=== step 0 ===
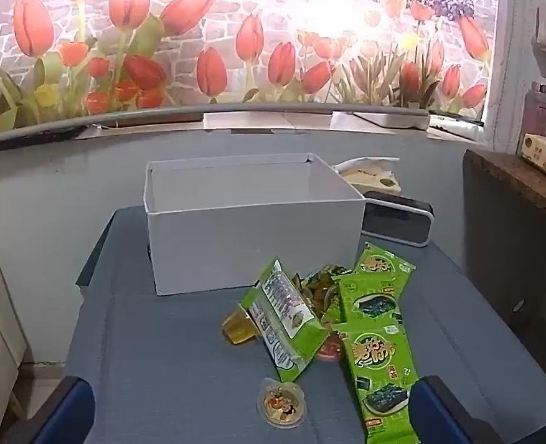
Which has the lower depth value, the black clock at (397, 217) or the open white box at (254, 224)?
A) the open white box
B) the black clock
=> A) the open white box
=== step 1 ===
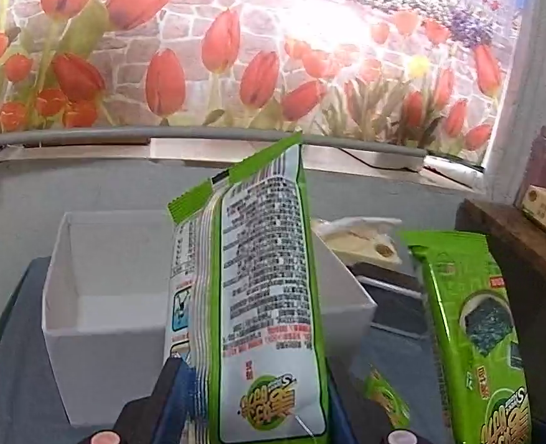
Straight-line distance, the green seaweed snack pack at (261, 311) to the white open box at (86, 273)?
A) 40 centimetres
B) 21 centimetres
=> A) 40 centimetres
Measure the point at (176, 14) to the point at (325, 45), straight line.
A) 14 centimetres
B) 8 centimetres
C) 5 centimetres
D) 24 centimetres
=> D) 24 centimetres
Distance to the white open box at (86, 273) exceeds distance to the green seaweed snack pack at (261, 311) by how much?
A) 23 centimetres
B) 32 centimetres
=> B) 32 centimetres
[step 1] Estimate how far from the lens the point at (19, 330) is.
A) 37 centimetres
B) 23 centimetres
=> A) 37 centimetres
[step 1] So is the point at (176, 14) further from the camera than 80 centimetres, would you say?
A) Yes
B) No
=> B) No
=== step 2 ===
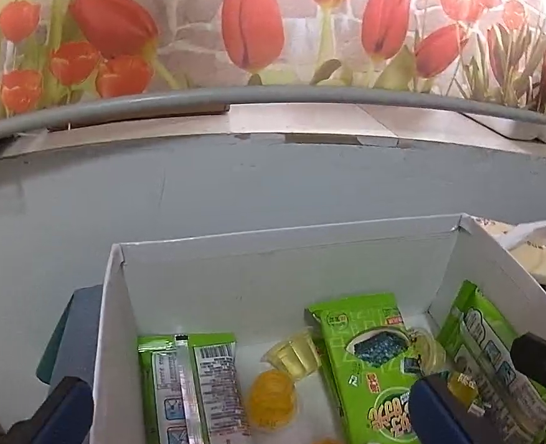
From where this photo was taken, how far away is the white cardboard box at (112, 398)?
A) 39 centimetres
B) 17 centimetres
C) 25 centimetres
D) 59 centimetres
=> B) 17 centimetres
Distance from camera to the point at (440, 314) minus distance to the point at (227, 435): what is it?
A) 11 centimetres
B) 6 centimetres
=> A) 11 centimetres
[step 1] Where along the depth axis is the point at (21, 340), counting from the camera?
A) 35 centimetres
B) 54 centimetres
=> A) 35 centimetres
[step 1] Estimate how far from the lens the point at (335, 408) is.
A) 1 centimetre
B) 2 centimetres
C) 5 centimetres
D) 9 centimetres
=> D) 9 centimetres
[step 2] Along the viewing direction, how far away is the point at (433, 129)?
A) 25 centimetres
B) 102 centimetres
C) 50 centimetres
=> C) 50 centimetres
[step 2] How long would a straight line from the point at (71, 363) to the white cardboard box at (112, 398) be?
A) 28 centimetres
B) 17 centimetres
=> B) 17 centimetres
